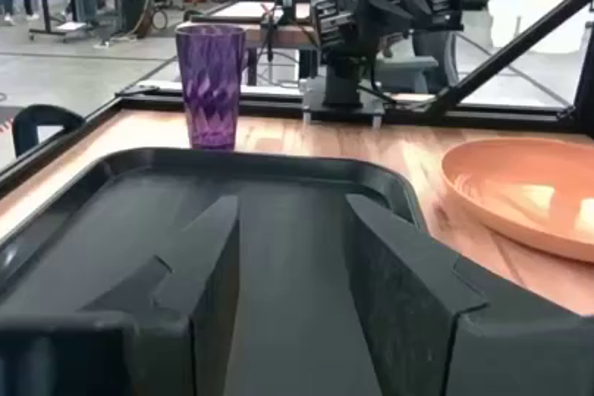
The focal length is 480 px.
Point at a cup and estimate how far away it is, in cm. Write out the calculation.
Location: (210, 43)
Endpoints: (182, 87), (239, 87)
Apparent size = 239 - 182 = 57 px
Physical size ≈ 7.1 cm
Distance = focal length × physical size / apparent size = 480 × 7.1 / 57 = 59.8 cm
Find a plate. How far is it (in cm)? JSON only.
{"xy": [578, 200], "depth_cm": 51.6}
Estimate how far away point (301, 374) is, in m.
0.29
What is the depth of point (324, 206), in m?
0.49
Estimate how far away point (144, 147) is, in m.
0.58
